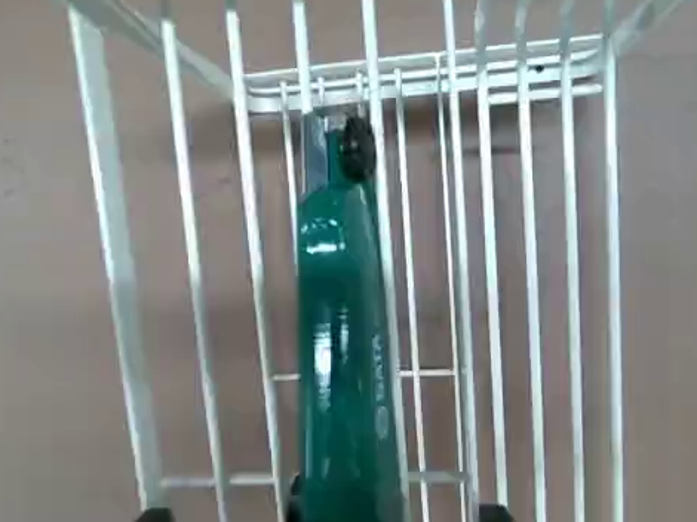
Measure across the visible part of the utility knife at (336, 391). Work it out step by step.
Physical span ≈ 2.4 cm
Opposite edges: (298, 391), (392, 391)
Span in pixels = 392 - 298 = 94 px
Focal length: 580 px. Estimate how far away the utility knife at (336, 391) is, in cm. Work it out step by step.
Distance = focal length × physical span / span in pixels = 580 × 2.4 / 94 = 14.8 cm
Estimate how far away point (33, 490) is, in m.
0.357
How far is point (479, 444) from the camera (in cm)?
31.7
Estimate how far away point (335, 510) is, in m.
0.145
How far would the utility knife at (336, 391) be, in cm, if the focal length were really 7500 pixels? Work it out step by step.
Distance = focal length × physical span / span in pixels = 7500 × 2.4 / 94 = 191.5 cm
